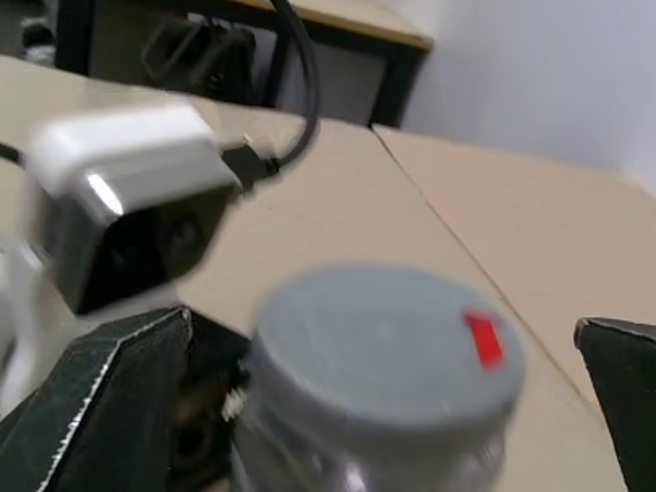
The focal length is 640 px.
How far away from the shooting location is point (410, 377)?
0.10 m

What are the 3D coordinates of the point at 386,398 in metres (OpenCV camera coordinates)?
(0.009, 0.024, 0.097)

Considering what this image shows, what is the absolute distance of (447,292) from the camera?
12.3 cm

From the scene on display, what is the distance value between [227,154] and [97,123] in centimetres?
3.5

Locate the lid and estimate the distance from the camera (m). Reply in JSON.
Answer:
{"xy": [371, 345], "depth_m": 0.107}

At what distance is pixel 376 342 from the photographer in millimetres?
108

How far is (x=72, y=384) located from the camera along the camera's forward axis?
0.229ft

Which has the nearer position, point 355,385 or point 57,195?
point 355,385

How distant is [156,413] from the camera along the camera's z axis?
0.09m

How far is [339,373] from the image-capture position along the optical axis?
0.334ft

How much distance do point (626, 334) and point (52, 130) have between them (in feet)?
0.40

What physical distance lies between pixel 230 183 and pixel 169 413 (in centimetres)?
7.6

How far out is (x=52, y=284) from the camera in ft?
0.52

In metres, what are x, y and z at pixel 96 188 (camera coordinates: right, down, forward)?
(-0.049, -0.012, 0.135)

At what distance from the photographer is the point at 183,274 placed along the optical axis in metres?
0.17
